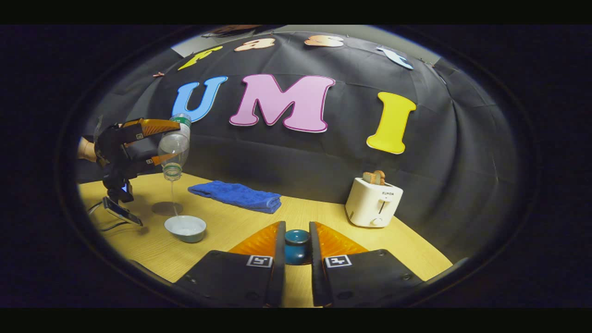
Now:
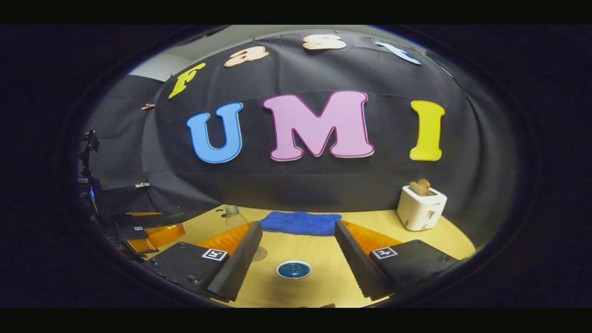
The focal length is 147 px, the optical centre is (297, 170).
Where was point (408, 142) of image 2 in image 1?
[366, 128]
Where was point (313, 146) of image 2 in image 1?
[269, 115]
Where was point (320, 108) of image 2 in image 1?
[287, 86]
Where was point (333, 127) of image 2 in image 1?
[292, 102]
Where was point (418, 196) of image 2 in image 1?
[368, 183]
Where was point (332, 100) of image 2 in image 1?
[300, 81]
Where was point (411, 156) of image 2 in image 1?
[368, 143]
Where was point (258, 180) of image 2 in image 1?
[213, 143]
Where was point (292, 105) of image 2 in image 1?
[265, 81]
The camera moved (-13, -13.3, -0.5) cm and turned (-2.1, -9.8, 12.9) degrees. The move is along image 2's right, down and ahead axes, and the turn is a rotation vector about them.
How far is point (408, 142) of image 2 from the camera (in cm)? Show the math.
Same point in image 1: (366, 128)
Lens distortion: too large to triangulate
Estimated depth ≈ 44.4 cm
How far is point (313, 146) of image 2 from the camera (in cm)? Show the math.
Same point in image 1: (269, 115)
Lens distortion: too large to triangulate
Estimated depth ≈ 54.8 cm
